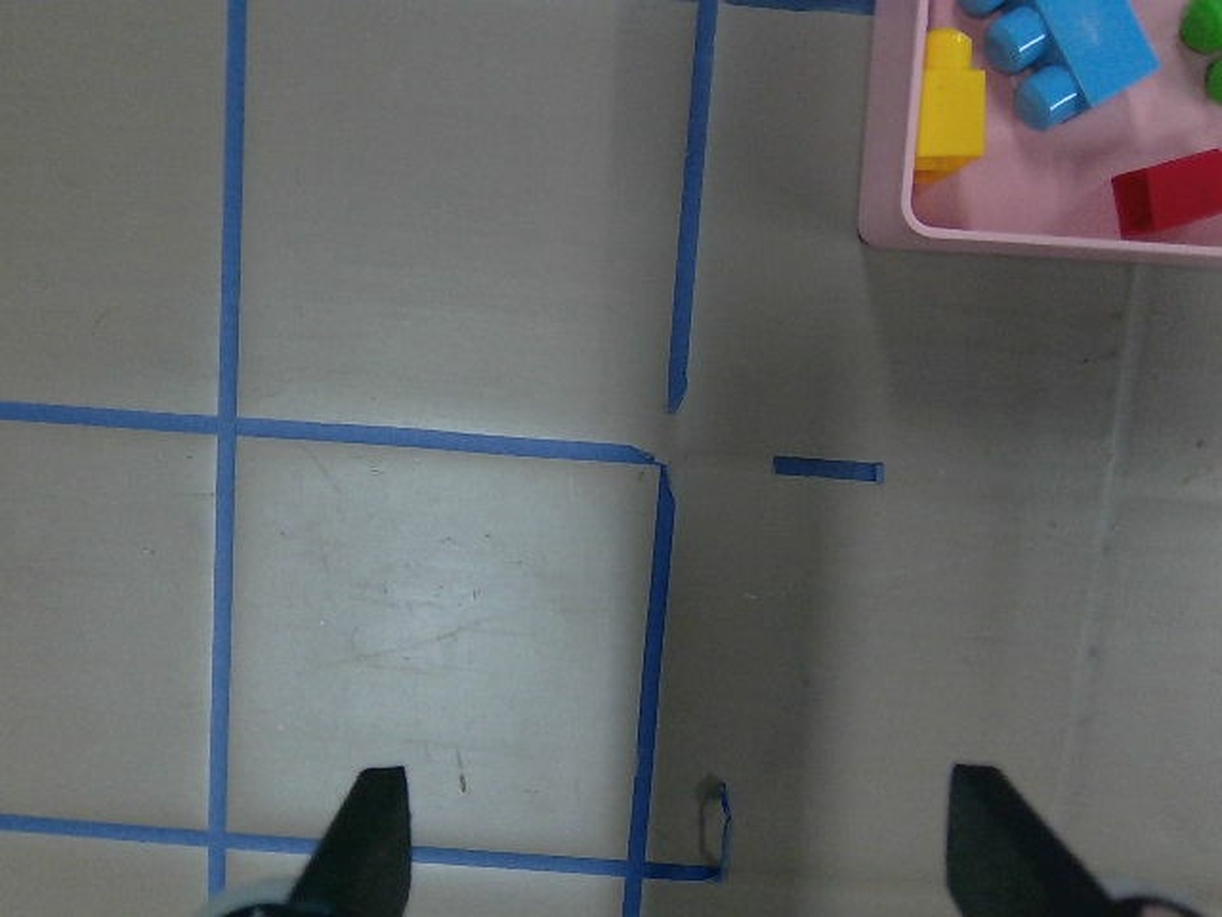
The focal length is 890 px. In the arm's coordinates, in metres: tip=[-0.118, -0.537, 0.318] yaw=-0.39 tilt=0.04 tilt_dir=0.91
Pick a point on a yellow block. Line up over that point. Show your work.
Yellow block: pixel (949, 119)
Where the gripper would land: (637, 522)
Offset right in the picture ~ 0.141 m
Offset up in the picture ~ 0.189 m
Picture right, in the arm's axes = (cos(yaw), sin(yaw)) = (cos(-0.39), sin(-0.39)) = (0.925, -0.380)
Picture up, in the arm's axes = (-sin(yaw), cos(yaw)) = (0.380, 0.925)
Move = offset right * picture right + offset up * picture up = 0.141 * (0.925, -0.380) + 0.189 * (0.380, 0.925) = (0.202, 0.121) m
New position = tip + move = (-0.118, -0.537) + (0.202, 0.121) = (0.084, -0.416) m
Distance to move = sqrt(0.202**2 + 0.121**2) = 0.235 m
Already lined up (within 0.02 m)? 0.235 >= 0.02, so no
